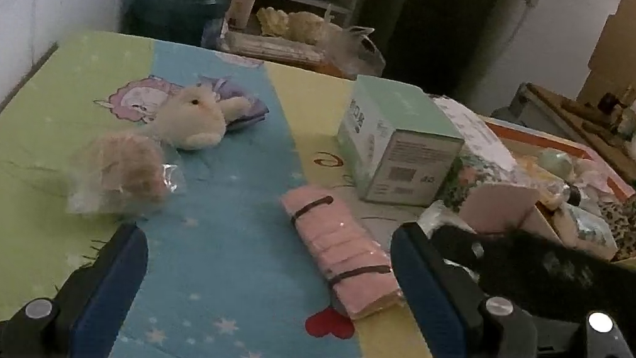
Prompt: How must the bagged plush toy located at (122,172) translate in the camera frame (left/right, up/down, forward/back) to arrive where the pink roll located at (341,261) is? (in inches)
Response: Right by 4.7 in / down by 2.0 in / forward by 0.4 in.

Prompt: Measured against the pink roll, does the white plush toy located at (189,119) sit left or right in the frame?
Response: Left.

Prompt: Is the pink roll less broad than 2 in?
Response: Yes.

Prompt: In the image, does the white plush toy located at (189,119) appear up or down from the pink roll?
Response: Up.

